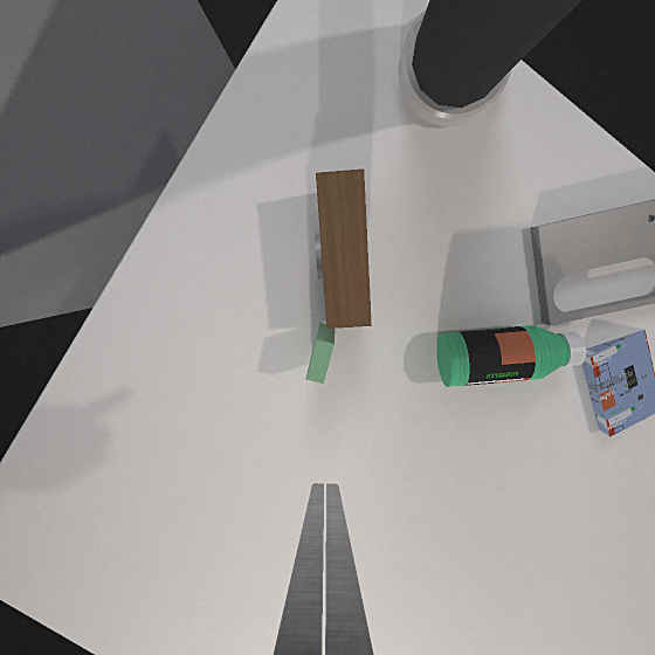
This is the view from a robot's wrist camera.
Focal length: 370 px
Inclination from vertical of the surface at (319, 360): 90°
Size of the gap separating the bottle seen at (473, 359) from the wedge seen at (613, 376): 18 millimeters
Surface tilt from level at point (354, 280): 0°
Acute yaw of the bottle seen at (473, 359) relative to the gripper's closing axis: 6°
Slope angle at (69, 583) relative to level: 0°
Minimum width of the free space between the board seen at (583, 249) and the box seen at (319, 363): 194 millimeters
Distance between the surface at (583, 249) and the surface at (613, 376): 125 millimeters
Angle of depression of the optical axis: 79°
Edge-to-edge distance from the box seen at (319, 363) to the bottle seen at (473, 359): 97 millimeters
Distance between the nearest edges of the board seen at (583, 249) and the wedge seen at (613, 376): 27 millimeters
